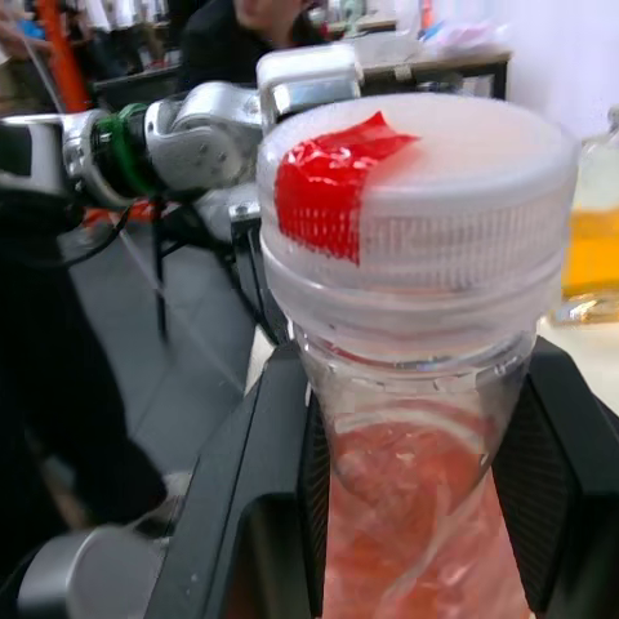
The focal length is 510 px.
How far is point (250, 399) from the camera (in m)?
0.069
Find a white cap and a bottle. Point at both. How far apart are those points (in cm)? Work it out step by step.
White cap: pixel (445, 293), depth ≈ 5.6 cm
Bottle: pixel (415, 323), depth ≈ 5.8 cm
Gap across the image ≈ 0.5 cm
Depth gap = 5.8 − 5.6 = 0.2 cm
Distance = √(gap across the image² + depth gap²) = √(0.5² + 0.2²) = 0.5 cm
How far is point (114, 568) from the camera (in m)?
0.355
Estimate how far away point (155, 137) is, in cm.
31.2
